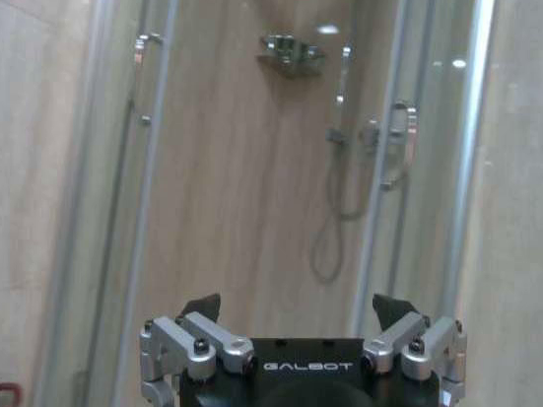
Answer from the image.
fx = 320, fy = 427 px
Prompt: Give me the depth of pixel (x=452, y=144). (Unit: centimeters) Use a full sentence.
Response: From where the picture was taken, pixel (x=452, y=144) is about 98.4 cm away.

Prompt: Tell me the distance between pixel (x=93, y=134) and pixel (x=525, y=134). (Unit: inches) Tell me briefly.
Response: Between pixel (x=93, y=134) and pixel (x=525, y=134), the distance is 49.9 in.

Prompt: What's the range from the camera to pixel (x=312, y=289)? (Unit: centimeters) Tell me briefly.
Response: The z-distance from the camera to pixel (x=312, y=289) is 130.6 cm.

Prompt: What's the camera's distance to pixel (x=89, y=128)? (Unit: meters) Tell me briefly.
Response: The z-distance from the camera to pixel (x=89, y=128) is 1.013 m.

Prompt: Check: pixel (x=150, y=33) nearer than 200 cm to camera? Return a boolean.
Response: True

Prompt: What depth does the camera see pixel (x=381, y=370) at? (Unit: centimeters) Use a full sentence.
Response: From where the picture was taken, pixel (x=381, y=370) is about 13.1 cm away.

